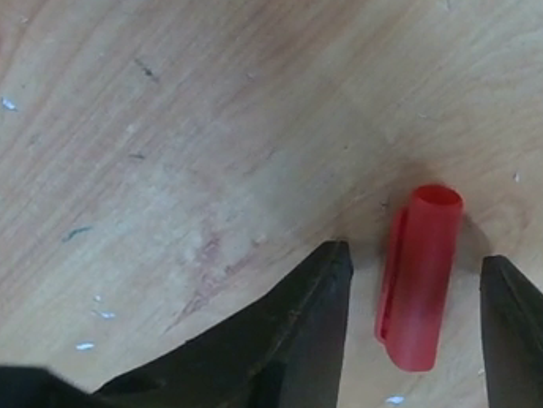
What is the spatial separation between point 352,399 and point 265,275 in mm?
41

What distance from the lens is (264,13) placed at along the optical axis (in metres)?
0.129

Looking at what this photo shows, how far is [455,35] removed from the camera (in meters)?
0.126

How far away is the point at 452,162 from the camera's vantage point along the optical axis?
0.451 ft

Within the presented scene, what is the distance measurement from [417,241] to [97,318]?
76mm

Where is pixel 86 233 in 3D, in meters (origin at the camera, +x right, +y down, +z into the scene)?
(-0.038, 0.006, 0.157)

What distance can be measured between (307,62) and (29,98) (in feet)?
0.180

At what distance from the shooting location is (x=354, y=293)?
0.156 m

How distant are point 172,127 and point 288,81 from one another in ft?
0.083

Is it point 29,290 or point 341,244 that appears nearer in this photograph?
point 341,244

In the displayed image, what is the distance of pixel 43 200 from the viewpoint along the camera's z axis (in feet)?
0.506

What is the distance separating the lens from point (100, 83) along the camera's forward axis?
0.140m

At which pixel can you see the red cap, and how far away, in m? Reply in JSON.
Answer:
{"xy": [423, 277], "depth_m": 0.140}

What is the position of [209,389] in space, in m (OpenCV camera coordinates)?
(-0.006, 0.020, 0.076)

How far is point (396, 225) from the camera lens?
0.143 meters

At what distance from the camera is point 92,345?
171 millimetres

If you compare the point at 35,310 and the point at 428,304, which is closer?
the point at 428,304

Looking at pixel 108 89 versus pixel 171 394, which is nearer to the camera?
pixel 171 394
